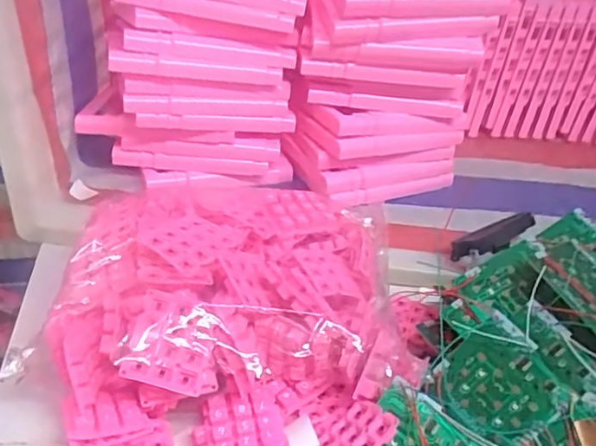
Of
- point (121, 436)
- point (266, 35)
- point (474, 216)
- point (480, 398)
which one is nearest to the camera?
point (121, 436)

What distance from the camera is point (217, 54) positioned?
531mm

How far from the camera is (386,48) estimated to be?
1.767 ft

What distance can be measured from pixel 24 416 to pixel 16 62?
0.271m

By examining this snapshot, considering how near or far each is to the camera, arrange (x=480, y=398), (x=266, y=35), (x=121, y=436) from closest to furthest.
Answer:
1. (x=121, y=436)
2. (x=480, y=398)
3. (x=266, y=35)

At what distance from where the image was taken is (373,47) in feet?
1.757

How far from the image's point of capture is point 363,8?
51.7cm

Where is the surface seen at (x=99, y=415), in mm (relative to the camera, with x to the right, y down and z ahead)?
(-126, 122, 342)

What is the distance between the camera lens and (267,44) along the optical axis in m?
0.541

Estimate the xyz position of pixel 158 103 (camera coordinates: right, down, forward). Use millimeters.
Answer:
(-133, -113, 532)

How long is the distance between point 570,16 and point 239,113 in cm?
41.6

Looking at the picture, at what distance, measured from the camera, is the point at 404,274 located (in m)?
0.536

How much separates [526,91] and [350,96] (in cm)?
28.8

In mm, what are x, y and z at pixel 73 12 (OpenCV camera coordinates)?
(-221, -206, 549)

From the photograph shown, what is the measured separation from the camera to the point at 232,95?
21.71 inches

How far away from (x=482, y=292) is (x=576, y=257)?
0.239 ft

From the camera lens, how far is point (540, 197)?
2.210 ft

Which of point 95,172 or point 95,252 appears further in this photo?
point 95,172

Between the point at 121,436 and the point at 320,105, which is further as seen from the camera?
the point at 320,105

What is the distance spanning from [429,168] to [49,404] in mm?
445

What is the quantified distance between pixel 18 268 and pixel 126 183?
2.821 feet

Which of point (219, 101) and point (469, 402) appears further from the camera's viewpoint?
point (219, 101)

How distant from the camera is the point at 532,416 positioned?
1.195 feet
